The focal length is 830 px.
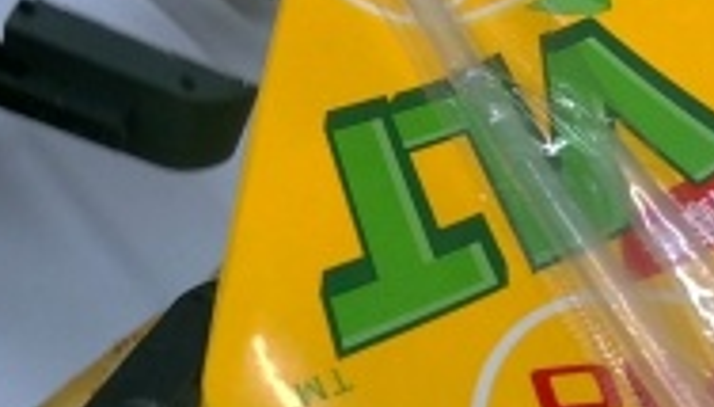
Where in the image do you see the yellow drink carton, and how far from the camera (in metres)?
(537, 290), 0.069 metres

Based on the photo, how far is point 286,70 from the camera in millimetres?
92

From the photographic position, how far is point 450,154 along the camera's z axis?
81 millimetres

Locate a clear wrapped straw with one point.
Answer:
(594, 218)

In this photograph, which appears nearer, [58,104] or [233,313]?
[233,313]

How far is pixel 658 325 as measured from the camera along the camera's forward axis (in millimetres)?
66

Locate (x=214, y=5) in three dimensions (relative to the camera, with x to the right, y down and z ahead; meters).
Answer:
(-0.046, -0.065, 0.288)

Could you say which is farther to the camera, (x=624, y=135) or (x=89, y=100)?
(x=89, y=100)

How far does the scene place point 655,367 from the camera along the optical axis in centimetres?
6.4

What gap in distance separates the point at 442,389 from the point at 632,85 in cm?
4.1

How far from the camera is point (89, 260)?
0.24m

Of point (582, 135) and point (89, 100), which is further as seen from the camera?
point (89, 100)

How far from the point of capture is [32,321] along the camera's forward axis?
0.751ft

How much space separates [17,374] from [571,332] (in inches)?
7.45

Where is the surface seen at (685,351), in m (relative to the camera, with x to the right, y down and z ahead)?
(0.027, 0.012, 0.065)

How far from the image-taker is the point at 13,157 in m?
0.26

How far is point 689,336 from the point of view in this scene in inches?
2.59

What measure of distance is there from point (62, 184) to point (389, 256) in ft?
0.66

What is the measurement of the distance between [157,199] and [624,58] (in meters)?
0.18
